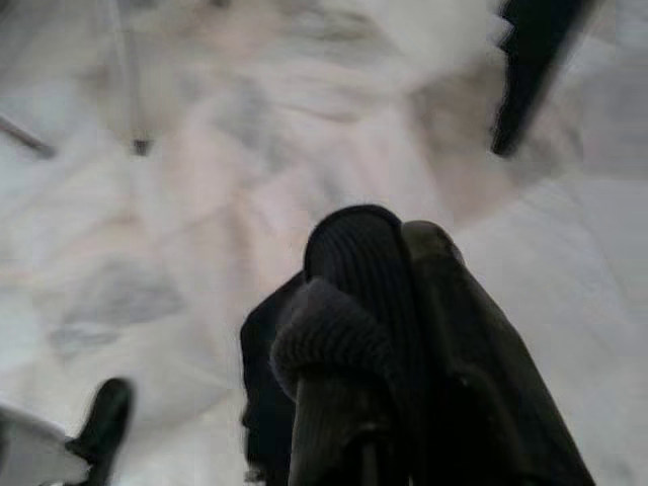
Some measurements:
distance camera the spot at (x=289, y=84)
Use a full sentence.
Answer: From the lens, the spot at (x=289, y=84) is about 34.2 in away.
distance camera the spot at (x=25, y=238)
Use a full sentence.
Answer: From the lens, the spot at (x=25, y=238) is about 32.0 in away.
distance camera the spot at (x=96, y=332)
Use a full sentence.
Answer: From the lens, the spot at (x=96, y=332) is about 27.9 in away.
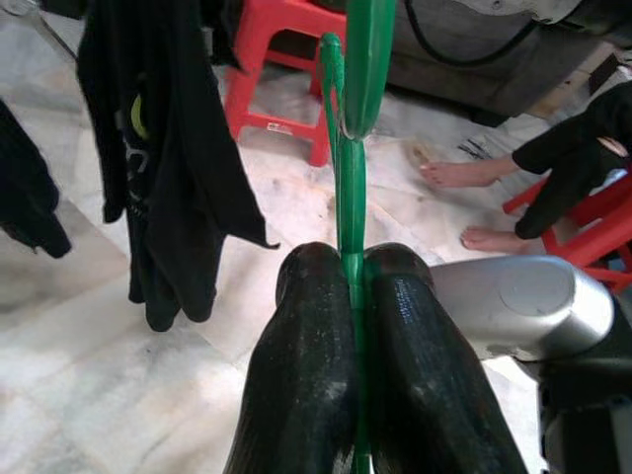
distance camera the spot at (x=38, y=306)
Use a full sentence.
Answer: From the lens, the spot at (x=38, y=306) is about 31.0 in away.
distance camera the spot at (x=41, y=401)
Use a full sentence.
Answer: From the lens, the spot at (x=41, y=401) is about 27.6 in away.
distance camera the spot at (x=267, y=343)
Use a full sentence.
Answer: From the lens, the spot at (x=267, y=343) is about 2.7 in away.
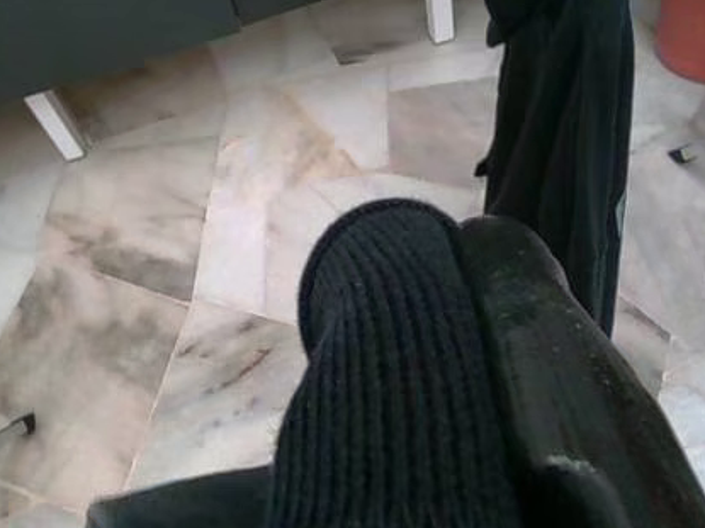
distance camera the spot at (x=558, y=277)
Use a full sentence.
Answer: From the lens, the spot at (x=558, y=277) is about 3.0 in away.
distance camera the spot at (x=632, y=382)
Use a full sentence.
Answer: From the lens, the spot at (x=632, y=382) is about 2.9 in away.
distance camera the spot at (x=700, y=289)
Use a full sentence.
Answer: From the lens, the spot at (x=700, y=289) is about 36.0 in away.
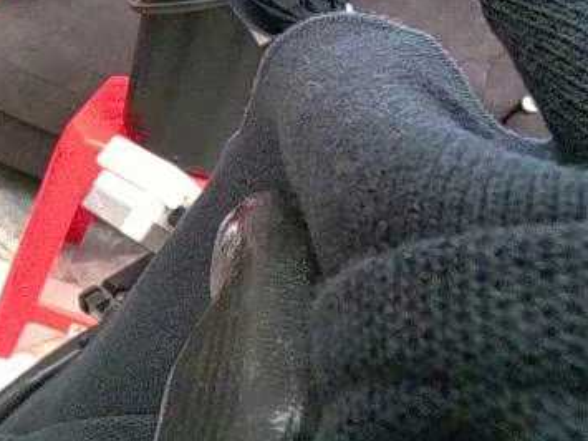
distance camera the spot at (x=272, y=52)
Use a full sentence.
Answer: From the lens, the spot at (x=272, y=52) is about 4.4 in away.
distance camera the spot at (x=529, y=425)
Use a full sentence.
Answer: From the lens, the spot at (x=529, y=425) is about 2.6 in away.
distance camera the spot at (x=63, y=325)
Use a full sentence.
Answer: From the lens, the spot at (x=63, y=325) is about 39.8 in away.
